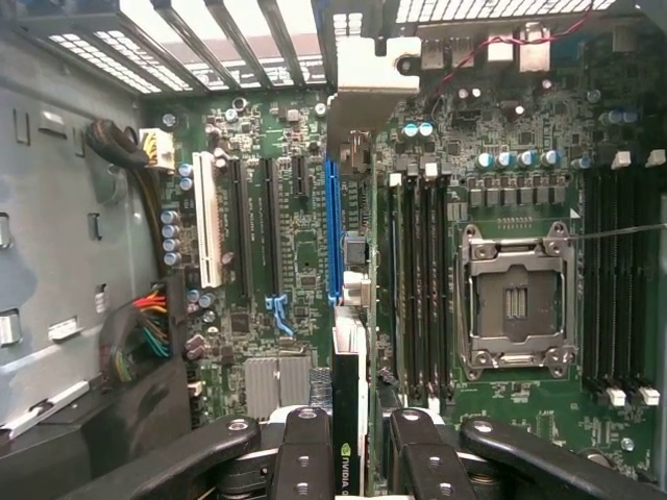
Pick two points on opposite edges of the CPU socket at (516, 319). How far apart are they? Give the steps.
Actual span ≈ 8.4 cm
Edges: (515, 239), (517, 367)
Span in pixels = √((517 − 515)² + (367 − 239)²) = 128 px
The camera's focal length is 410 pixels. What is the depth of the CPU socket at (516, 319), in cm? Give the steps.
Depth = focal length × actual span / span in pixels = 410 × 8.4 / 128 = 26.9 cm
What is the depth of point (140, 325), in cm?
23.0
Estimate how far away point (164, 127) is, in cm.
26.8
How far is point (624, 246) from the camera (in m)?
0.26
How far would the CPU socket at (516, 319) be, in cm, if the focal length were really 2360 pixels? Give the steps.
Depth = focal length × actual span / span in pixels = 2360 × 8.4 / 128 = 154.9 cm
